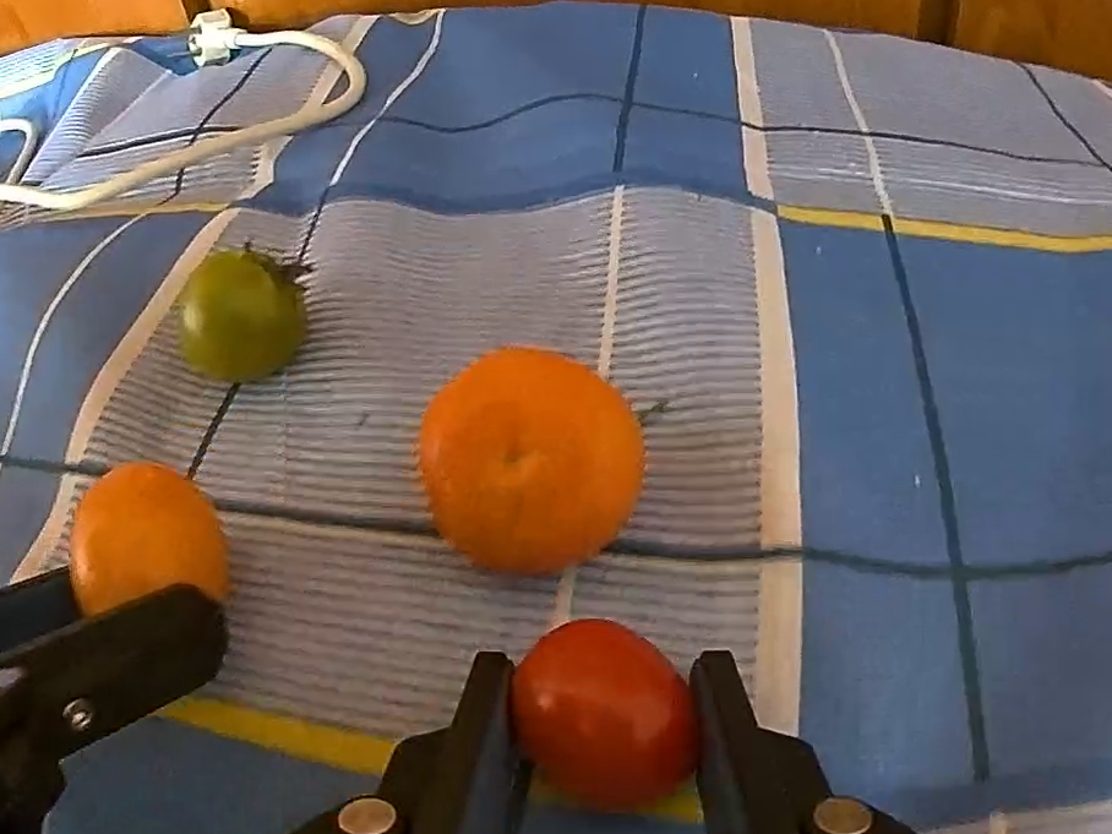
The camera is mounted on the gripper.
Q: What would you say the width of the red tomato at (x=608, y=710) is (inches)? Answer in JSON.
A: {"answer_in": 1.2}
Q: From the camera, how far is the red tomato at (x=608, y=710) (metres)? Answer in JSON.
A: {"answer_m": 0.103}
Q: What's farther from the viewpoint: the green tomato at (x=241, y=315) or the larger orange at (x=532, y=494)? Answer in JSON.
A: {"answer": "green tomato"}
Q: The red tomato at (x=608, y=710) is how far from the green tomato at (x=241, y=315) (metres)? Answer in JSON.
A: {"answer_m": 0.124}
